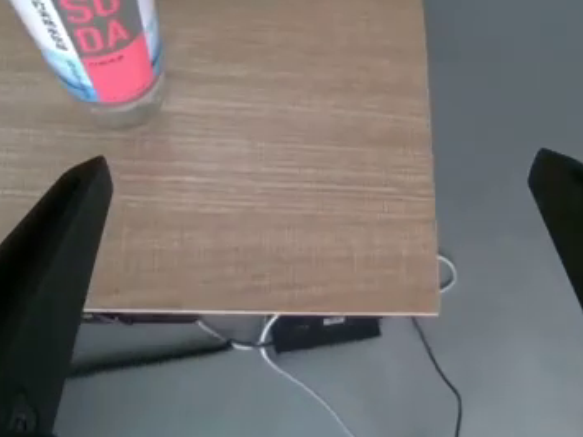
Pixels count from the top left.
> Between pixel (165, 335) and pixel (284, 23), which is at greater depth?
Pixel (165, 335), it's more distant.
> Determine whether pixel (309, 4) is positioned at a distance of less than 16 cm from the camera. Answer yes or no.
no
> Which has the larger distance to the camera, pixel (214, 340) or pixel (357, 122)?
Pixel (214, 340) is the more distant one.
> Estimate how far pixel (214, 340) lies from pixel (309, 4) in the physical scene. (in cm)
The distance is about 81 cm.
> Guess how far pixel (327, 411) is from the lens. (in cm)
Roughly 107 cm from the viewpoint.
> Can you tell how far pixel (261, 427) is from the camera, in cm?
Somewhere near 105 cm.
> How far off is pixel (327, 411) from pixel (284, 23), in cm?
Close to 88 cm.
